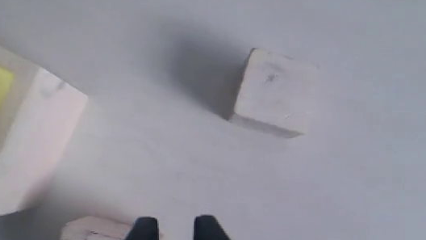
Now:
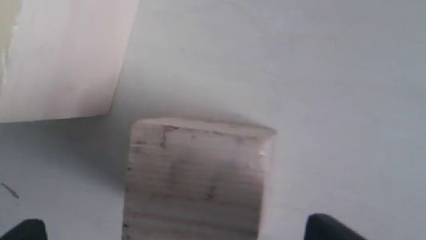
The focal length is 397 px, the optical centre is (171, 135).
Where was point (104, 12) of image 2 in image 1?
[52, 139]
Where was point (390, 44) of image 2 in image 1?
[237, 185]
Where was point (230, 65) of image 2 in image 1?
[136, 182]
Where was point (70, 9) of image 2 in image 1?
[32, 141]
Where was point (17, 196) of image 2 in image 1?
out of view
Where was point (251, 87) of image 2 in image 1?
[149, 200]
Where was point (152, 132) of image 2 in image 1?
[78, 234]
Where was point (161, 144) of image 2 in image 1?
out of view
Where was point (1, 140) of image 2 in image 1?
out of view
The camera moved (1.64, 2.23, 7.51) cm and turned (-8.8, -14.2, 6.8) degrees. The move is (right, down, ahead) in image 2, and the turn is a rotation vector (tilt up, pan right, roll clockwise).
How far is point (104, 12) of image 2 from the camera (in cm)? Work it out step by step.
Same point in image 1: (52, 139)
Lens distortion: small
Corrected for the turn = (52, 139) rotated by (8.8, 14.2, -6.8) degrees = (151, 87)
Shift in y = 87 - 12 = 75 px
Pixels from centre = 87 - 135 = -48 px
Depth = (focal length · move down - pixels from centre · move ahead) / shift = (397 · 2.23 - (-48) · 7.51) / 75 = (885.31 - (-360.48)) / 75 = 1245.79 / 75 = 16.6 cm
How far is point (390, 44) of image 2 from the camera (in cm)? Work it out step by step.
Same point in image 1: (237, 185)
Lens distortion: small
Corrected for the turn = (237, 185) rotated by (8.8, 14.2, -6.8) degrees = (346, 110)
Shift in y = 110 - 44 = 66 px
Pixels from centre = 110 - 135 = -25 px
Depth = (focal length · move down - pixels from centre · move ahead) / shift = (397 · 2.23 - (-25) · 7.51) / 66 = (885.31 - (-187.75)) / 66 = 1073.06 / 66 = 16.3 cm
